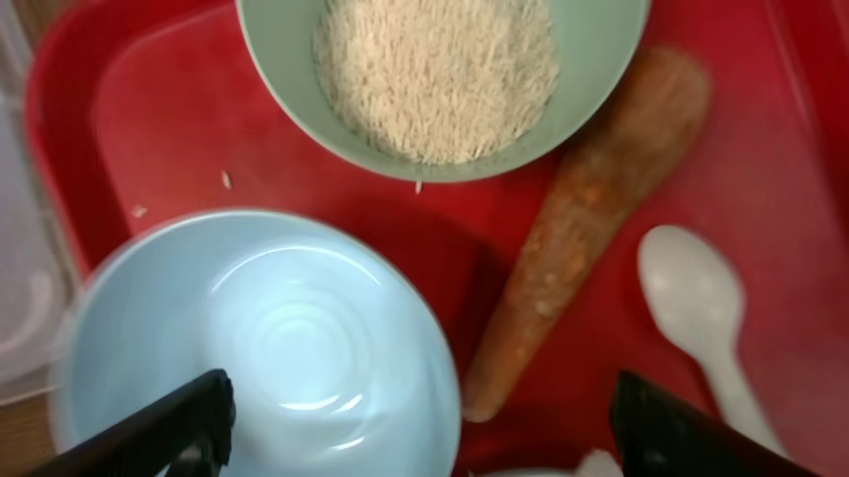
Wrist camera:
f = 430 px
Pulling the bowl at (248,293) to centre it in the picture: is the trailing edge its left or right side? Left.
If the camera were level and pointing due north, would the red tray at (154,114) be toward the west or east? West.
